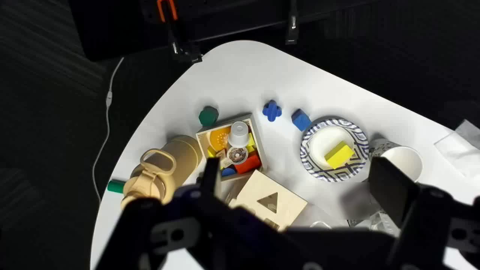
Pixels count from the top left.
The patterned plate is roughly 15.1 cm across.
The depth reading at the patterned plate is 64.9 cm.
